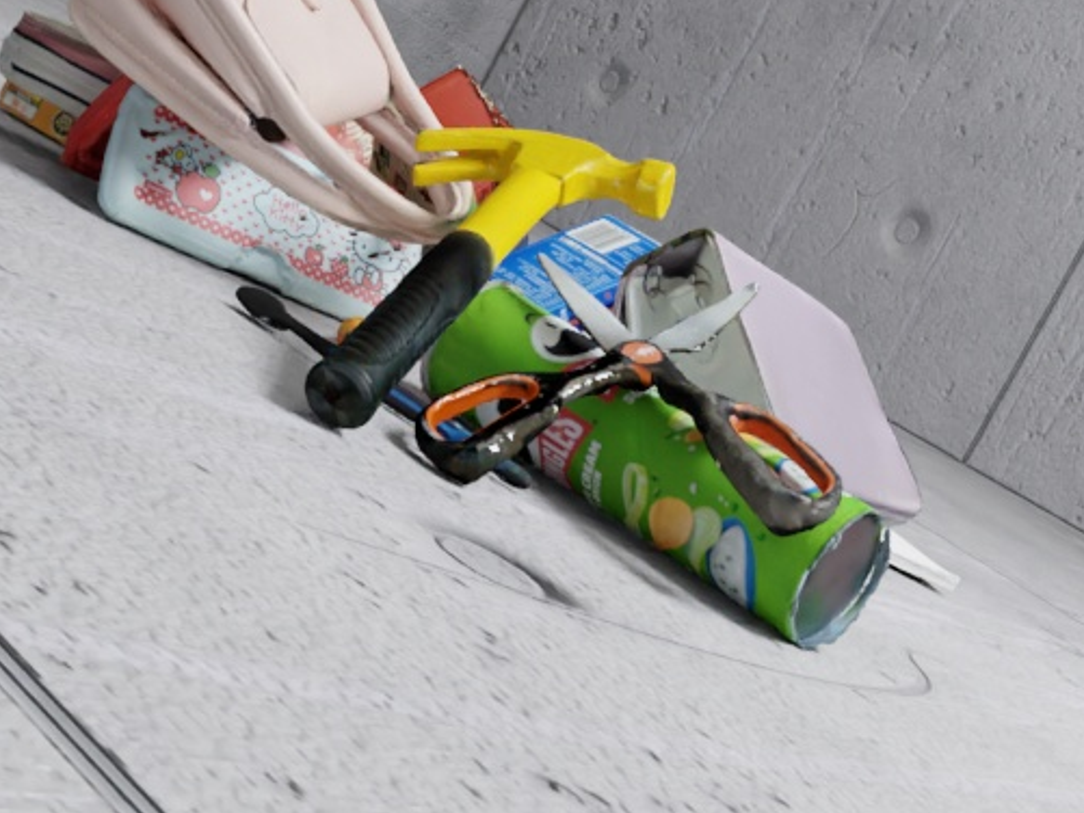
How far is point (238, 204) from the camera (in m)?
1.046
